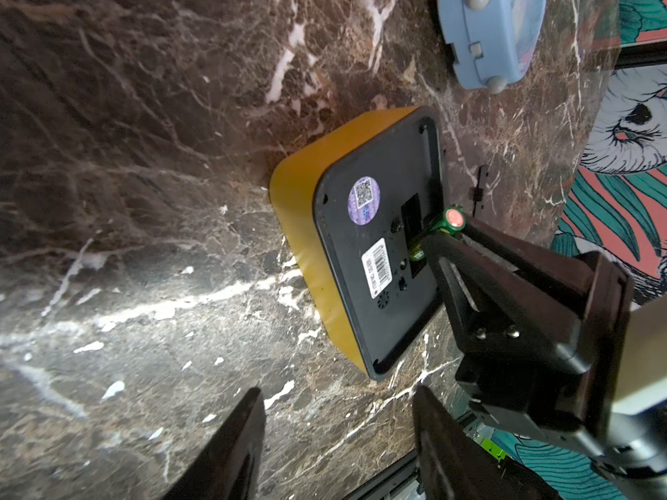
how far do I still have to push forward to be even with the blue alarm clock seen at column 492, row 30 5.6 in
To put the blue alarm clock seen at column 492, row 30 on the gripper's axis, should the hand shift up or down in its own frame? up
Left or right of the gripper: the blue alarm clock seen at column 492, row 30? right
